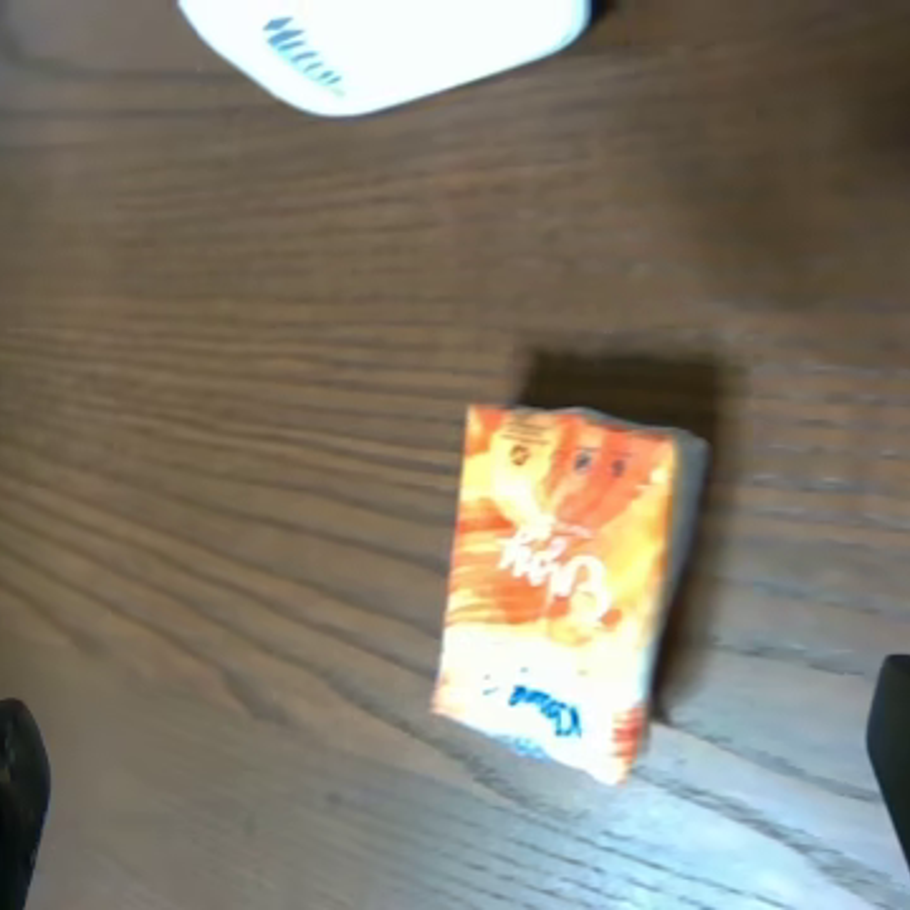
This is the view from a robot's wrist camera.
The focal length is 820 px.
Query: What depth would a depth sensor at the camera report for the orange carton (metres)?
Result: Somewhere near 0.173 metres.
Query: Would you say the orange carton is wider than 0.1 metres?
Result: no
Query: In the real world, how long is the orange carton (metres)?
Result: It measures roughly 0.073 metres.
